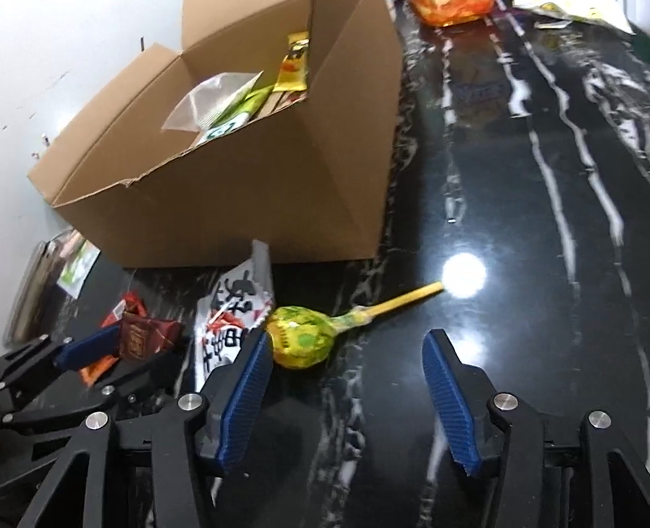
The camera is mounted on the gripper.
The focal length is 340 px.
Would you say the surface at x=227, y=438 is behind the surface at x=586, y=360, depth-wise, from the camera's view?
No.

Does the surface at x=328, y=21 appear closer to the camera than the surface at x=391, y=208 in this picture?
Yes.

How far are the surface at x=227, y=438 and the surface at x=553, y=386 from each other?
11.0 cm.

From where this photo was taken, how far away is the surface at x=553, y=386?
9.7 cm.

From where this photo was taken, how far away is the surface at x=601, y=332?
9.7 cm.

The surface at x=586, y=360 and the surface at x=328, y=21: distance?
15.8 cm.

